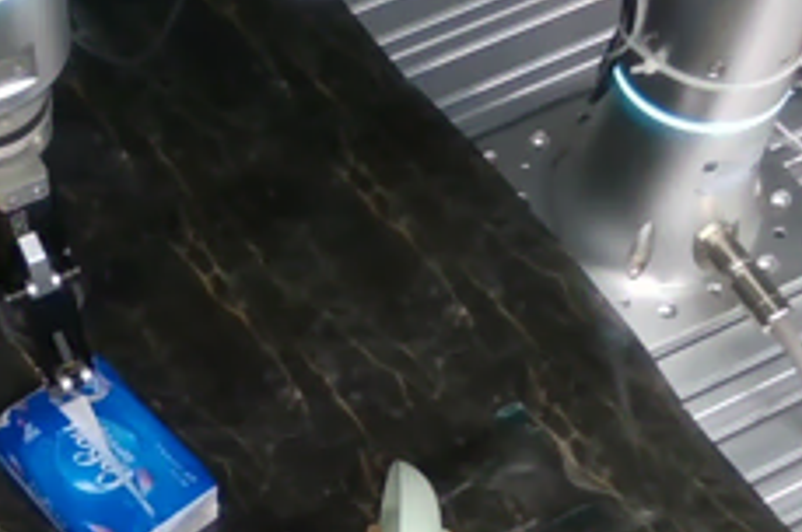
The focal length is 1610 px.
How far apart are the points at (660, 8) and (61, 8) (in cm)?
45.0
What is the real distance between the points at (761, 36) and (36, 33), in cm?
50.2
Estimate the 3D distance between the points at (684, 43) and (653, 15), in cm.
2.8
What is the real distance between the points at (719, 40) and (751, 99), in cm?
6.4
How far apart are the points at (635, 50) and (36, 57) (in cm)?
48.6
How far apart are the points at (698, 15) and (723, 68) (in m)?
0.044
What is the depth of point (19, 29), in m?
0.709
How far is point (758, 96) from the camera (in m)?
1.056
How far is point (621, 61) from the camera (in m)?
1.086
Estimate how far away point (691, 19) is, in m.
1.005
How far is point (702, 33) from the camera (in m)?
1.009
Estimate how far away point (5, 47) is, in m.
0.711
